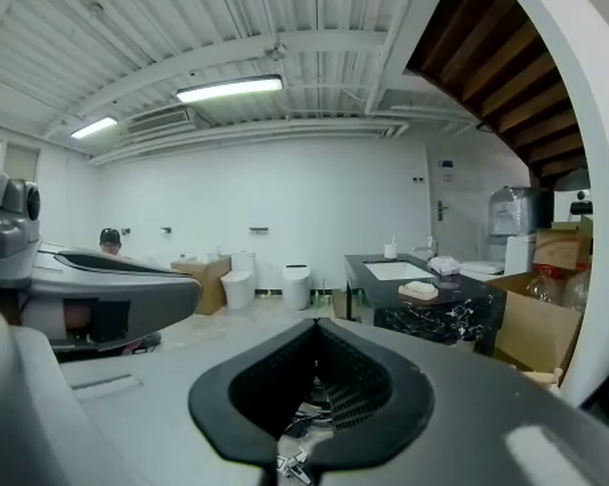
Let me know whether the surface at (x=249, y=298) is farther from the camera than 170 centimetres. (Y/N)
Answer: Y
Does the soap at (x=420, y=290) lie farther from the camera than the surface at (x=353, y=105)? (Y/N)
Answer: N
